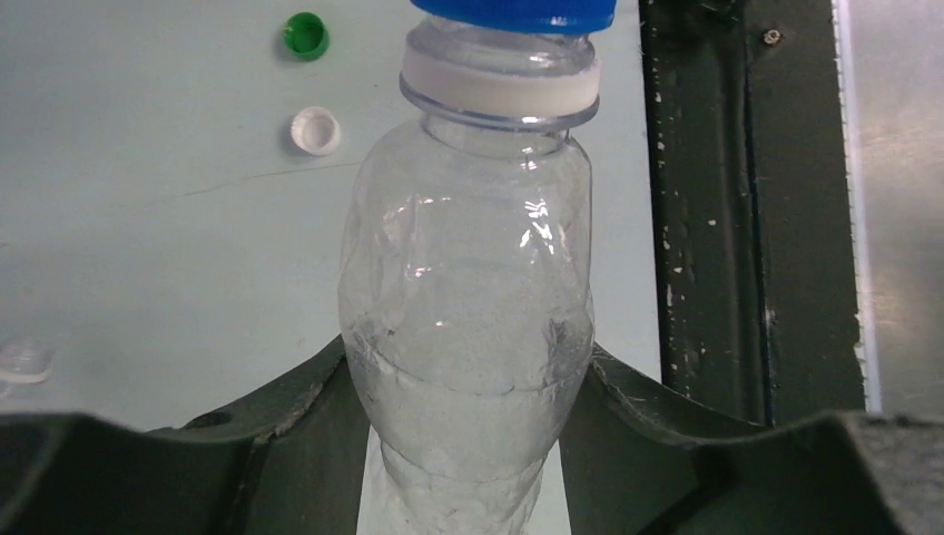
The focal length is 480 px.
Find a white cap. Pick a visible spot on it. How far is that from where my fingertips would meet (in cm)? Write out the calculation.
Where the fingertips would meet: pixel (467, 325), depth ≈ 14.9 cm
White cap: pixel (315, 129), depth ≈ 33.1 cm
Forward = object depth - fingertip depth = 33.1 - 14.9 = 18.2 cm
Right of the fingertips ≈ -10.8 cm
Down from the fingertips ≈ -11.4 cm
Straight-line distance = sqrt(forward^2 + right^2 + down^2) = sqrt(18.2^2 + (-10.8)^2 + (-11.4)^2) = 24.0 cm
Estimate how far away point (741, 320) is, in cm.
30.9
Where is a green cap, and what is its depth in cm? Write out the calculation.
Pixel: (305, 33)
Opposite edges: (283, 36), (328, 36)
Size in pixels = 328 - 283 = 45 px
Actual size ≈ 3.3 cm
Distance = focal length * actual size / size in pixels = 480 * 3.3 / 45 = 35.2 cm
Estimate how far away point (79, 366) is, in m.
0.338
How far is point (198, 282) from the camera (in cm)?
33.6
